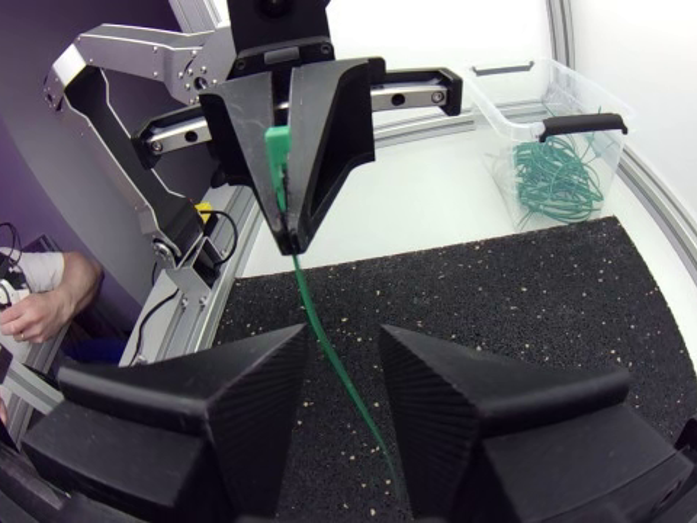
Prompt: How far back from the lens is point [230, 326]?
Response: 0.441 meters

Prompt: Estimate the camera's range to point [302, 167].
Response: 0.087 meters

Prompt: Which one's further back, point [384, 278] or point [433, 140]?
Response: point [433, 140]

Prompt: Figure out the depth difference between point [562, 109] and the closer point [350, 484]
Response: 0.180 meters

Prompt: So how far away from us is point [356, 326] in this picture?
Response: 0.382 meters

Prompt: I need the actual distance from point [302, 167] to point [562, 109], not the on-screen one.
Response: 0.566 meters

